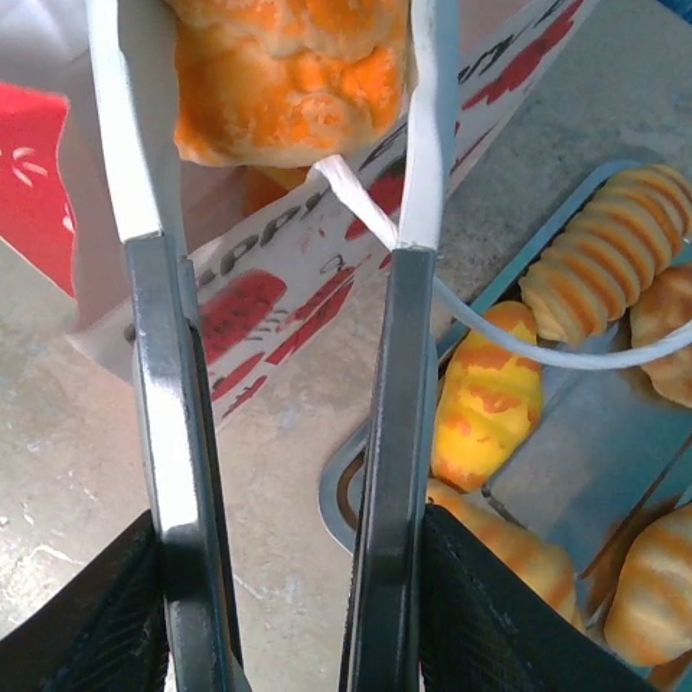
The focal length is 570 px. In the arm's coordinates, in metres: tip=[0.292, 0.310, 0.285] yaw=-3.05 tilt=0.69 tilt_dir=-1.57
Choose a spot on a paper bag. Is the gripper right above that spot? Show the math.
Paper bag: pixel (257, 289)
Where the gripper would land: (265, 479)
Gap right in the image: about -0.006 m
Gap up in the image: about 0.068 m
Image right, in the arm's axes = (cos(yaw), sin(yaw)) = (cos(-3.05), sin(-3.05)) = (-0.996, -0.091)
Image up, in the arm's axes = (-sin(yaw), cos(yaw)) = (0.091, -0.996)
Move = gap right * image right + gap up * image up = -0.006 * (-0.996, -0.091) + 0.068 * (0.091, -0.996) = (0.012, -0.067) m
Goal = tip + move = (0.292, 0.310) + (0.012, -0.067) = (0.304, 0.243) m
Length of the move = sqrt(0.012^2 + (-0.067)^2) = 0.068 m
Lined up (within 0.02 m)? 0.068 >= 0.02, so no
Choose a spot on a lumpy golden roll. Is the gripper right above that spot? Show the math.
Lumpy golden roll: pixel (286, 72)
Where the gripper would land: (265, 479)
Gap right in the image: about -0.001 m
Gap up in the image: about 0.085 m
Image right, in the arm's axes = (cos(yaw), sin(yaw)) = (cos(-3.05), sin(-3.05)) = (-0.996, -0.091)
Image up, in the arm's axes = (-sin(yaw), cos(yaw)) = (0.091, -0.996)
Move = gap right * image right + gap up * image up = -0.001 * (-0.996, -0.091) + 0.085 * (0.091, -0.996) = (0.009, -0.085) m
Goal = tip + move = (0.292, 0.310) + (0.009, -0.085) = (0.301, 0.225) m
Length of the move = sqrt(0.009^2 + (-0.085)^2) = 0.085 m
Lined up (within 0.02 m)? 0.085 >= 0.02, so no
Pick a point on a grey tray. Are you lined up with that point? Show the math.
Grey tray: pixel (574, 476)
Where the gripper would land: (265, 479)
Gap right in the image: about 0.208 m
Gap up in the image: about -0.001 m
Image right, in the arm's axes = (cos(yaw), sin(yaw)) = (cos(-3.05), sin(-3.05)) = (-0.996, -0.091)
Image up, in the arm's axes = (-sin(yaw), cos(yaw)) = (0.091, -0.996)
Move = gap right * image right + gap up * image up = 0.208 * (-0.996, -0.091) + (-0.001) * (0.091, -0.996) = (-0.207, -0.018) m
Goal = tip + move = (0.292, 0.310) + (-0.207, -0.018) = (0.085, 0.292) m
Length of the move = sqrt((-0.207)^2 + (-0.018)^2) = 0.208 m
Lined up (within 0.02 m)? 0.208 >= 0.02, so no
